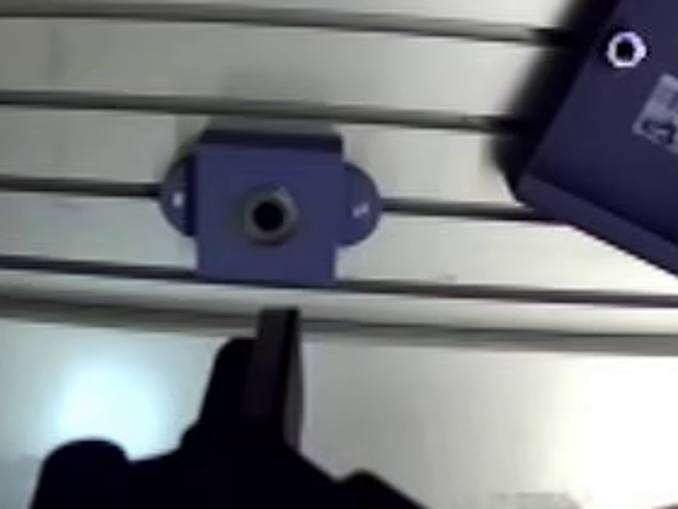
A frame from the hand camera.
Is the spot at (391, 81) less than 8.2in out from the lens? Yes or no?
No.
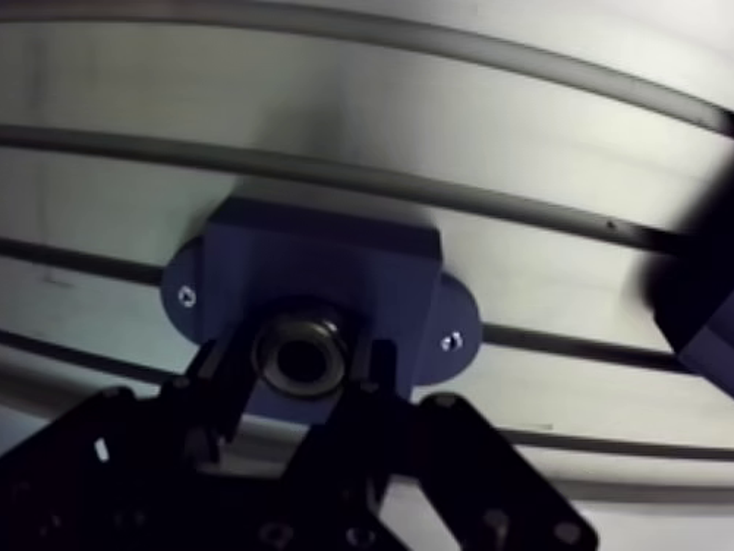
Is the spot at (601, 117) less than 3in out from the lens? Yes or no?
No.
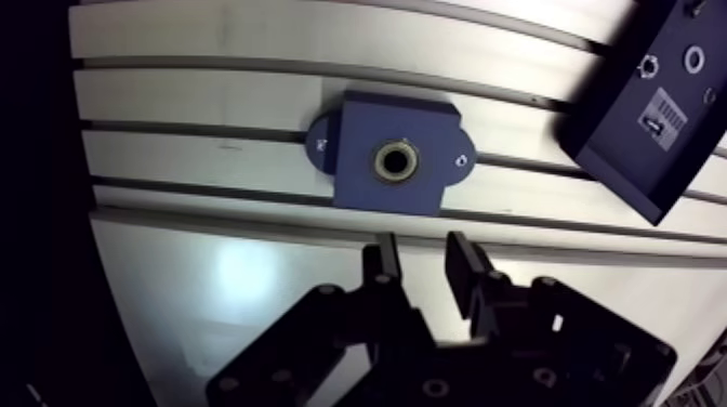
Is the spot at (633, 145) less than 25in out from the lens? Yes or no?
Yes.
